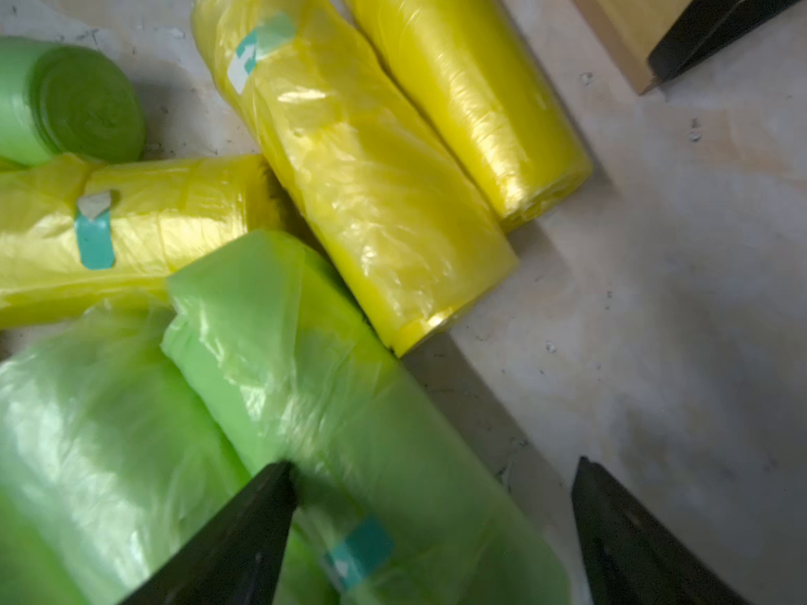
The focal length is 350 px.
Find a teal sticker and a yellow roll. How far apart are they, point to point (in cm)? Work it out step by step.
Teal sticker: at (363, 553), depth ≈ 8.3 cm
Yellow roll: at (394, 209), depth ≈ 10.1 cm
Gap across the image ≈ 8.0 cm
Depth gap = 10.1 - 8.3 = 1.8 cm
Total distance = √(gap across the image² + depth gap²) = √(8.0² + 1.8²) = 8.2 cm
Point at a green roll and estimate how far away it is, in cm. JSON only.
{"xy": [23, 100], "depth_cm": 11.5}
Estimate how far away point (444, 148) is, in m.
0.121
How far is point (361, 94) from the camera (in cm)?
11.2
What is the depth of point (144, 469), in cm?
9.8
